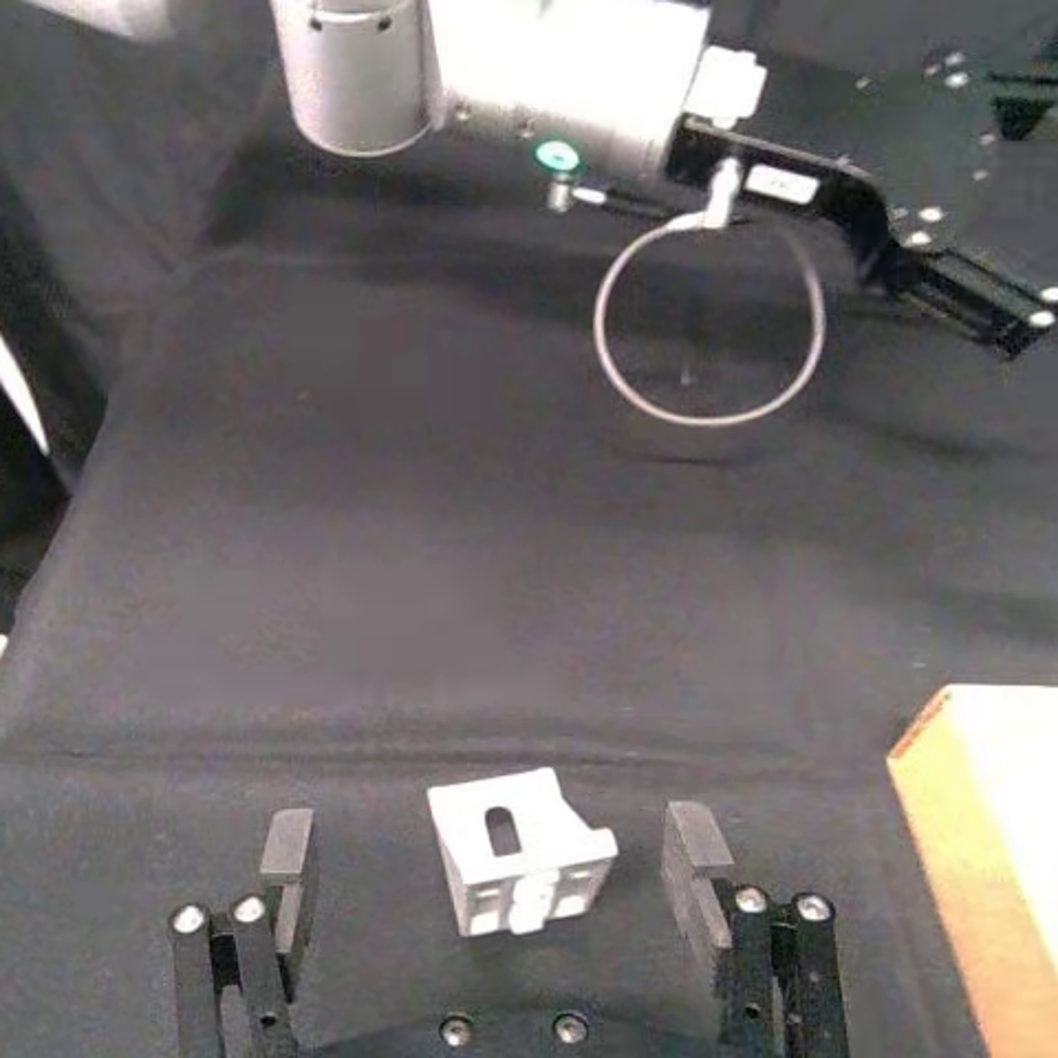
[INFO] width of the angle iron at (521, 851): 3.9 cm
